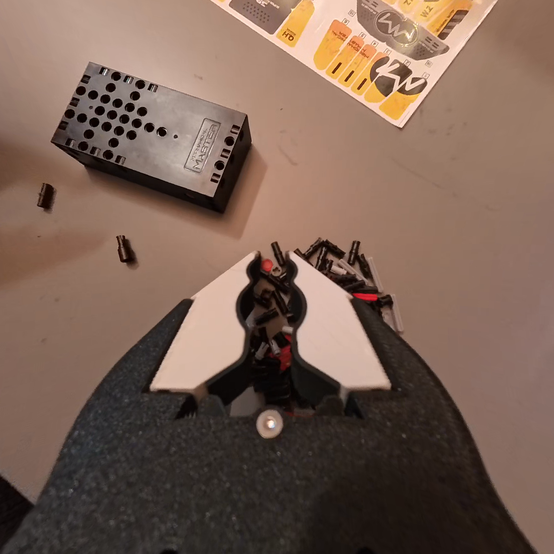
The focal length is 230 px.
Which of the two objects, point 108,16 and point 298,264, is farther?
point 108,16

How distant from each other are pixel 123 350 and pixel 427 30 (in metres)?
0.314

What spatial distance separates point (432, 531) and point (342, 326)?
0.166 feet

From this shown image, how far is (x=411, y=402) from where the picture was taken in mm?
60

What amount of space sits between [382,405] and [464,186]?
174 millimetres

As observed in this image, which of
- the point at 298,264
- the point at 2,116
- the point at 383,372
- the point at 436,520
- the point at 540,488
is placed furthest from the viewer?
the point at 2,116

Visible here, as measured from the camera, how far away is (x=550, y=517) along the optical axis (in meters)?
0.140

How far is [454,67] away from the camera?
170mm

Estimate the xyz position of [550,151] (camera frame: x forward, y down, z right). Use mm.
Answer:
(164, -89, 193)

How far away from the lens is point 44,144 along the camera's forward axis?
0.163 metres

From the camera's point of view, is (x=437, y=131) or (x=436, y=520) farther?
(x=437, y=131)

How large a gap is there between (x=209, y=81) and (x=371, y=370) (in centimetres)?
21.2

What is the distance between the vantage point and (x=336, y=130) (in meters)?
0.166

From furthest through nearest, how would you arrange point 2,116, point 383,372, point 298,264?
point 2,116
point 298,264
point 383,372

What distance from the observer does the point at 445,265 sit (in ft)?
0.512

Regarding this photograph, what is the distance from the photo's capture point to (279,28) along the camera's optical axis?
0.568ft

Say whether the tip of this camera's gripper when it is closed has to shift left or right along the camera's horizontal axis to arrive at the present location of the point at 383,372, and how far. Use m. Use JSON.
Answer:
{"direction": "right", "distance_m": 0.031}

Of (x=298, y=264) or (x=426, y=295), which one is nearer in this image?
(x=298, y=264)

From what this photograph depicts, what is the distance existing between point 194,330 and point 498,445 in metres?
0.198

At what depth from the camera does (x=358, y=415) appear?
61 mm

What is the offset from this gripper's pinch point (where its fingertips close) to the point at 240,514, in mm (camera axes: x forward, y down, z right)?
(-113, 55, -6)

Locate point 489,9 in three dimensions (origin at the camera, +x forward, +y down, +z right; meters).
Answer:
(0.174, -0.200, 0.159)

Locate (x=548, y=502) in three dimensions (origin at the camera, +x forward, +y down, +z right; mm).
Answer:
(141, 137, 165)

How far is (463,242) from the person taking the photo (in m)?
0.158

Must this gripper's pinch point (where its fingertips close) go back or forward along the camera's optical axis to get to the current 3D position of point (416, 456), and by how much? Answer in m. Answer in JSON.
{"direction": "back", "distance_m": 0.105}

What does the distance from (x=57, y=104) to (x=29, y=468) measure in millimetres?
242

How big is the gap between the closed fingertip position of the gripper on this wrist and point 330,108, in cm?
11.4
